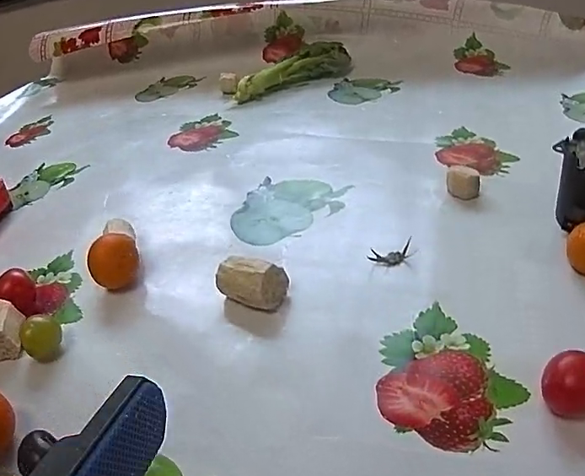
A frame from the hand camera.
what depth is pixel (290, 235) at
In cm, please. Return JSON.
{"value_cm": 36.0}
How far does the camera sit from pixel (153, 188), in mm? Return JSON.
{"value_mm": 437}
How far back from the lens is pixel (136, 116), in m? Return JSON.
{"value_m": 0.589}
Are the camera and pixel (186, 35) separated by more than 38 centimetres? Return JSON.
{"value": true}
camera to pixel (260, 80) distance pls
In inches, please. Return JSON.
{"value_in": 22.9}
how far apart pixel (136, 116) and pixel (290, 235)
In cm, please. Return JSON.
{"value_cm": 32.7}
